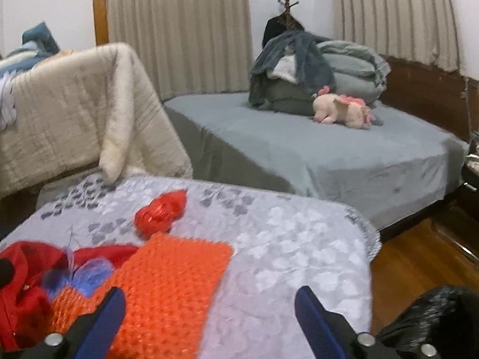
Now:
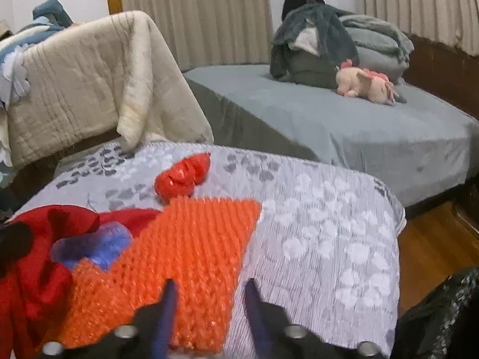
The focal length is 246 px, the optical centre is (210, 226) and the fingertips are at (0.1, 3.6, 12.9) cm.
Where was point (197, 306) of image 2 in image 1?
[171, 335]
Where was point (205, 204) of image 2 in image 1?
[181, 241]
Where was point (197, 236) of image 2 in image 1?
[173, 271]
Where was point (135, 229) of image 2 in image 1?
[116, 262]
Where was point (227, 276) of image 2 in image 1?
[199, 311]
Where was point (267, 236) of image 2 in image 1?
[240, 269]
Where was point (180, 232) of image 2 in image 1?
[157, 268]
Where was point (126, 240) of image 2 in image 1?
[109, 273]
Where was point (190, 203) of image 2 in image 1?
[167, 240]
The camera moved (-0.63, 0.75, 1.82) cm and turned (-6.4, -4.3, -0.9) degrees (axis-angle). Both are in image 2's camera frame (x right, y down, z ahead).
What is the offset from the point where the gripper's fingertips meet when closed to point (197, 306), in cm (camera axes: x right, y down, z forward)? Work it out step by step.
In image 1: (171, 335)
Lens distortion: small
Without the rotation = (171, 335) rotated by (6.4, 4.3, 0.9) degrees = (190, 302)
Disparity in x = 190 - 197 = -7 px, too small to triangulate
Estimated depth ≈ 13.9 cm
Right of the camera ≈ -0.8 cm
Down from the camera ≈ 4.7 cm
Offset = (right, down, depth) - fingertips = (-0.8, 4.7, 13.9) - (0.1, 3.6, 12.9) = (-0.9, 1.1, 1.0) cm
Between the fingers? maybe
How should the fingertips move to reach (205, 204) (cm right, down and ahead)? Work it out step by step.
In image 1: (181, 241)
Lens distortion: small
Without the rotation = (181, 241) rotated by (6.4, 4.3, 0.9) degrees = (200, 213)
Disparity in y = 213 - 204 = 9 px, too small to triangulate
Estimated depth ≈ 21.7 cm
Right of the camera = (x - centre x) · depth / focal length = (205 - 210) · 21.7 / 246 = -0.4 cm
Down from the camera = (y - centre y) · depth / focal length = (204 - 226) · 21.7 / 246 = -1.9 cm
Offset = (right, down, depth) - fingertips = (-0.4, -1.9, 21.7) - (0.1, 3.6, 12.9) = (-0.5, -5.5, 8.8) cm
Between the fingers? no
